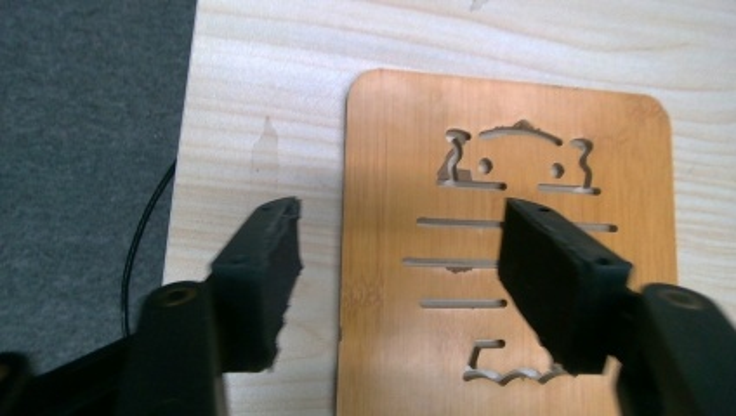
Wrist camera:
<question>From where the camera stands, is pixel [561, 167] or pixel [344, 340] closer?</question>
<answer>pixel [344, 340]</answer>
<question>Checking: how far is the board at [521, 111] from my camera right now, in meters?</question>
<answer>0.156</answer>
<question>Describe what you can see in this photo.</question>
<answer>A brown wooden board with rounded corners and cut-out shapes lies on a pale wood-grain surface. Two black gripper jaws reach in from the lower part of the view. On the left there is a dark grey area with a black cable running near the edge of the pale surface.</answer>
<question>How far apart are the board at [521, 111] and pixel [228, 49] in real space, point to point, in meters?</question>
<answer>0.119</answer>
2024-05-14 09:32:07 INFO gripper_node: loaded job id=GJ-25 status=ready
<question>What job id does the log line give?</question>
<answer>GJ-25</answer>
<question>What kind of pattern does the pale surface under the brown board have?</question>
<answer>It has a light wood-grain pattern.</answer>
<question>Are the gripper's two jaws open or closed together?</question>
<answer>The jaws are open, with a wide gap between them.</answer>
